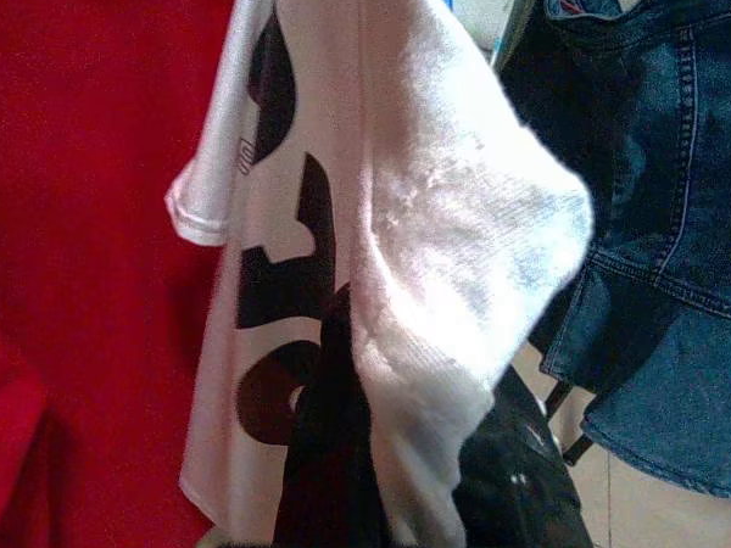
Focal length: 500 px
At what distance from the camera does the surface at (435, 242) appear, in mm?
58 mm, roughly.
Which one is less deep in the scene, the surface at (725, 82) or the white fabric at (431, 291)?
Going with the white fabric at (431, 291).
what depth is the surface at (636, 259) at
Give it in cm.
38.8 cm, roughly.
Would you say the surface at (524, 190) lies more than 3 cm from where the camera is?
Yes
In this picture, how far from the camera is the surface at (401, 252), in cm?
Roughly 5.9 cm.
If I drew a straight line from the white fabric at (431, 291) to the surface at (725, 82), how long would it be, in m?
Looks like 0.369 m.
